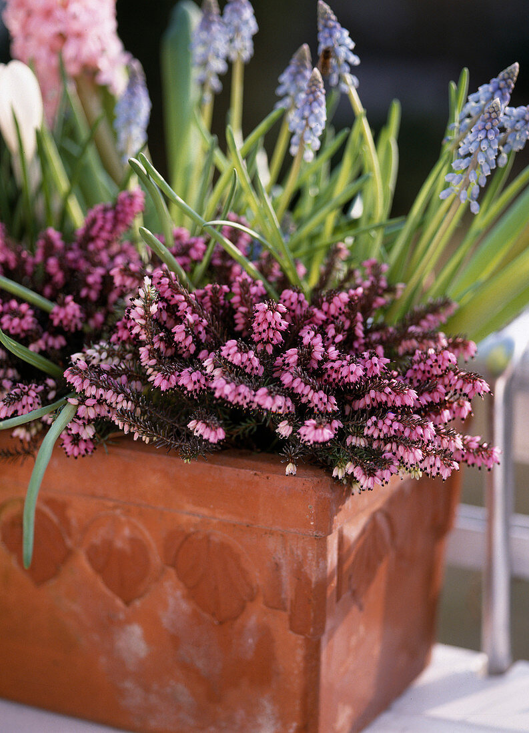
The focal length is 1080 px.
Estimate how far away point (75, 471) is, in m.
0.580
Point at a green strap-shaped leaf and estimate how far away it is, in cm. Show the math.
Pixel: (38, 479)
Edges: (25, 566), (66, 404)
Size in pixels = √((66 - 25)² + (566 - 404)²) = 167 px
Real size ≈ 7.8 cm
Distance = focal length × real size / size in pixels = 1080 × 7.8 / 167 = 50.4 cm
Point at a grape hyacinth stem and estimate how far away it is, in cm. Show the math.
Pixel: (368, 153)
Edges: (347, 74), (375, 254)
Size in pixels = √((375 - 347)² + (254 - 74)²) = 182 px
Real size ≈ 10.6 cm
Distance = focal length × real size / size in pixels = 1080 × 10.6 / 182 = 62.9 cm
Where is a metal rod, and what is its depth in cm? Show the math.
Pixel: (499, 534)
Edges: (494, 673), (509, 365)
Size in pixels = √((509 - 494)² + (673 - 365)²) = 308 px
Real size ≈ 19.8 cm
Distance = focal length × real size / size in pixels = 1080 × 19.8 / 308 = 69.4 cm
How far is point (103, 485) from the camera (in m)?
0.577
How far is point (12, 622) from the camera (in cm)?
61.8
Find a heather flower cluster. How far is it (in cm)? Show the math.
Pixel: (285, 378)
Edges: (74, 357), (485, 392)
Size in pixels = √((485 - 74)² + (392 - 357)²) = 412 px
Real size ≈ 20.5 cm
Distance = focal length × real size / size in pixels = 1080 × 20.5 / 412 = 53.7 cm
